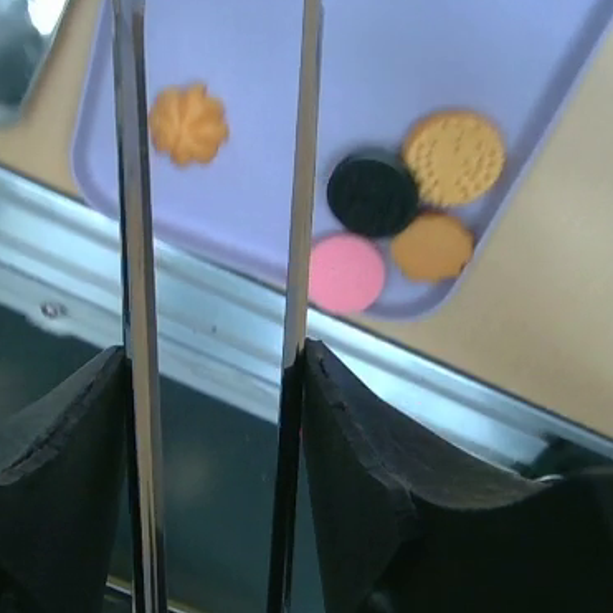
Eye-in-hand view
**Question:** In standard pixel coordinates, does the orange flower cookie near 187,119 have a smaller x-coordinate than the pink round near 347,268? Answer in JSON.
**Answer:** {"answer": "yes"}

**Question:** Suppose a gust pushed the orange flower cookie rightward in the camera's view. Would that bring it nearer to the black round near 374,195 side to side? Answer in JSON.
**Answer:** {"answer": "yes"}

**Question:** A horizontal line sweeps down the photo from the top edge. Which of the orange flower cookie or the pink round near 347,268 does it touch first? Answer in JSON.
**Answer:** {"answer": "the orange flower cookie"}

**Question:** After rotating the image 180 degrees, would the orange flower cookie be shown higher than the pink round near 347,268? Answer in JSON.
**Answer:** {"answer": "no"}

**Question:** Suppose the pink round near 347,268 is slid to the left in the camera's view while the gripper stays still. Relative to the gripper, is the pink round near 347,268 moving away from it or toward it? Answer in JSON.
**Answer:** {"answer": "toward it"}

